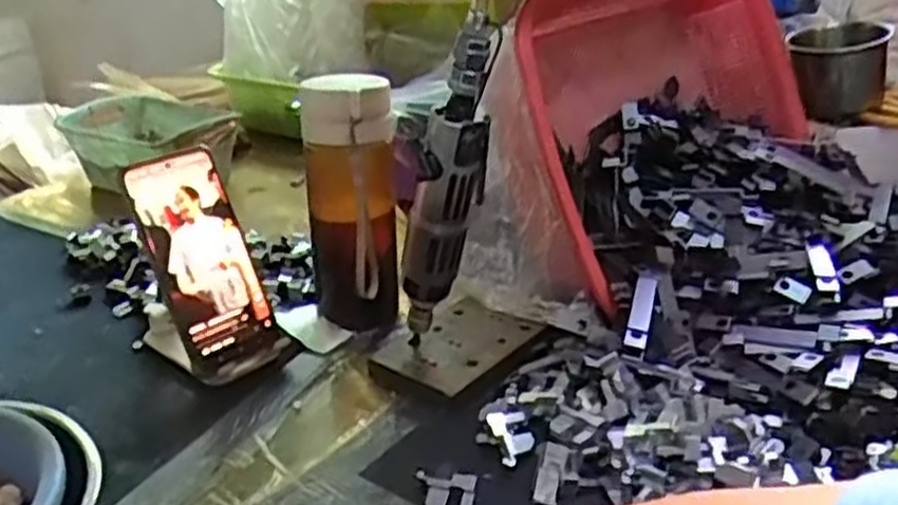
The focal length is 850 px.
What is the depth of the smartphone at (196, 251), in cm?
63.9
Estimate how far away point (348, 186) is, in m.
0.638
